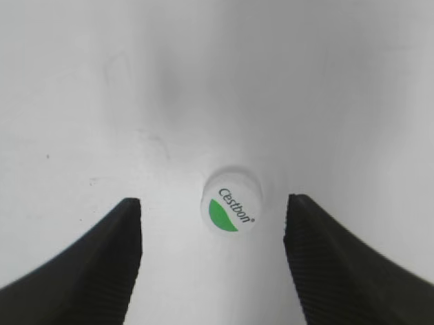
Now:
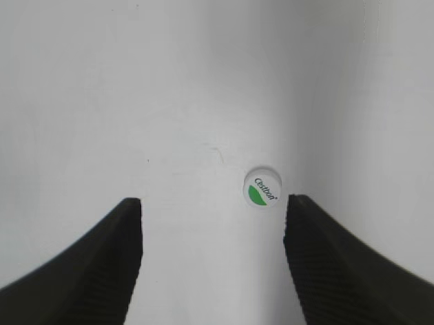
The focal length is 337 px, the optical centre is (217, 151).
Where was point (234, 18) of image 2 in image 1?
out of view
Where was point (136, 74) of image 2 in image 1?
[14, 11]
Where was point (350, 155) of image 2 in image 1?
[370, 151]
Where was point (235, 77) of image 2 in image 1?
[185, 17]
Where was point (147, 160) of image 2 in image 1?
[44, 159]
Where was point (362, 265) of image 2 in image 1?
on the gripper
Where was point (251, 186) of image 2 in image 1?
[212, 201]
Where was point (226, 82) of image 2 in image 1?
[169, 26]
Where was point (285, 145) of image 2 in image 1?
[268, 135]
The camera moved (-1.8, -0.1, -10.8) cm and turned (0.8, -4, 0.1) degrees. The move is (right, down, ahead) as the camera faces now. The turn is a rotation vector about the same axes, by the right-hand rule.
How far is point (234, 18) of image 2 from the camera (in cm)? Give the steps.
Match in image 1: out of view, so can't triangulate
Depth by eye ≈ 25.4 cm
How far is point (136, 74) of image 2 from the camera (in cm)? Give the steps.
Match in image 1: (14, 11)
Lens distortion: small
With the camera's turn undone = (14, 11) rotated by (-0.8, 4, -0.1) degrees = (46, 22)
Disparity in x = 46 - 136 = -90 px
Pixels from centre = 46 - 217 = -171 px
Depth = (focal length · move right - pixels from centre · move ahead) / disparity = (337 · (-1.8) - (-171) · (-10.8)) / (-90) = (-606.6 - 1846.8) / (-90) = -2453.4 / (-90) = 27.3 cm
